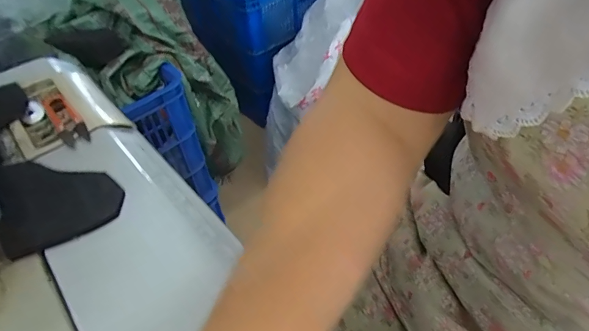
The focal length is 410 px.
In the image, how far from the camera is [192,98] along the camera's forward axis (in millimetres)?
857

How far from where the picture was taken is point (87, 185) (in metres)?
0.352

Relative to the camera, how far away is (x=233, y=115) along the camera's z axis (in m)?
0.907

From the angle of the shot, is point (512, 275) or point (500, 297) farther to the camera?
point (500, 297)

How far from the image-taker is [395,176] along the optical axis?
10.31 inches

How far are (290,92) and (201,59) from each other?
0.968ft

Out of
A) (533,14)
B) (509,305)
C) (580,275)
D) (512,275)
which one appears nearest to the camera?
(533,14)

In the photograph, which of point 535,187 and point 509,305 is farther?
point 509,305

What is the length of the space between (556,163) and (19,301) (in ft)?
1.149

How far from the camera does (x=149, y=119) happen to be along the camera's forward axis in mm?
735

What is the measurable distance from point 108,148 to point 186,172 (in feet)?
1.450

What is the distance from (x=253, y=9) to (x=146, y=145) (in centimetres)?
92.5

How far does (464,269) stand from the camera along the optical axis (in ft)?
1.176

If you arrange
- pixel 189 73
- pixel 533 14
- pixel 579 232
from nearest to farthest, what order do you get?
1. pixel 533 14
2. pixel 579 232
3. pixel 189 73

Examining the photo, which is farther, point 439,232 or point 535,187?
point 439,232

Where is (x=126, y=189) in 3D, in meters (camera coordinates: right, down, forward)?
(-0.143, 0.020, 0.353)

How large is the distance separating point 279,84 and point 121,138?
0.755m

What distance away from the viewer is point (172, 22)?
0.826 m

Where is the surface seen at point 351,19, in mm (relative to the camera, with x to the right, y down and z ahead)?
(146, -373, 1056)

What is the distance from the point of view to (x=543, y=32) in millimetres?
179

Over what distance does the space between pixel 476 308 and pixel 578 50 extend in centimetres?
25.6

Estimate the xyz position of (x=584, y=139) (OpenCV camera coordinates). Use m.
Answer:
(0.142, -0.013, 0.202)

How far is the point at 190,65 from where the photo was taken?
802mm
